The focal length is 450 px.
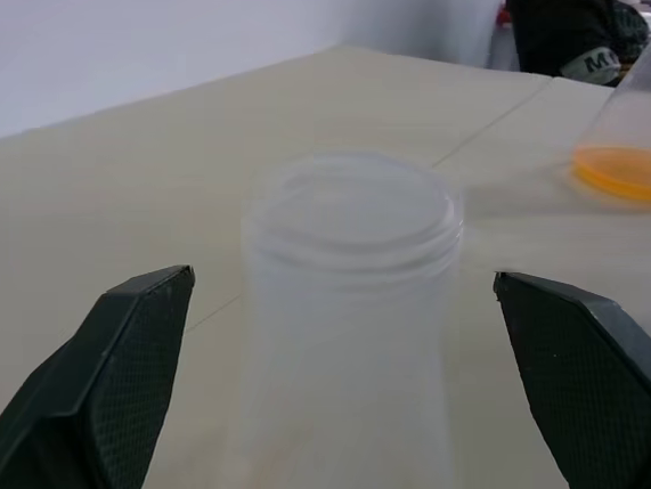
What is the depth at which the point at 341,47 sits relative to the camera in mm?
846

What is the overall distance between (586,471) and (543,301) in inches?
1.12

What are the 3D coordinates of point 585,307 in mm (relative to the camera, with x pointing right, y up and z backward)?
(42, -10, -72)

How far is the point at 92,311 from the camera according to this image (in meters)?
0.07

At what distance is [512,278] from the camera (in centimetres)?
9.7

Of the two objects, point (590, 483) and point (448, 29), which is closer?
point (590, 483)

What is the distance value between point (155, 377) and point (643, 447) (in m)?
0.07

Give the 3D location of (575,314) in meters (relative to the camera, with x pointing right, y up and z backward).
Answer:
(0.040, -0.011, -0.073)

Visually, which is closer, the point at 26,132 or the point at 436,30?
the point at 26,132

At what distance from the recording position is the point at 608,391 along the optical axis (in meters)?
0.07

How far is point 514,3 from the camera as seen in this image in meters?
1.02

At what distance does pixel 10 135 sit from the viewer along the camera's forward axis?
468 millimetres

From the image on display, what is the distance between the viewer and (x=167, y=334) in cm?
8.3

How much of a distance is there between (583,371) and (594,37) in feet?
3.67

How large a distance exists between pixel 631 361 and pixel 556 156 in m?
0.42

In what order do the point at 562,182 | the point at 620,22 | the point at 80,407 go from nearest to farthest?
the point at 80,407
the point at 562,182
the point at 620,22

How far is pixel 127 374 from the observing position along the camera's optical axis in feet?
0.21

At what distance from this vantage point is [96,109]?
0.53 metres

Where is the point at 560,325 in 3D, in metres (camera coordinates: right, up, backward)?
(0.040, -0.014, -0.077)

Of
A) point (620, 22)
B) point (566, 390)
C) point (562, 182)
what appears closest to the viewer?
point (566, 390)

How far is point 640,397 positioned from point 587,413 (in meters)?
0.01

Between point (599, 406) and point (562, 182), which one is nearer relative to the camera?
point (599, 406)
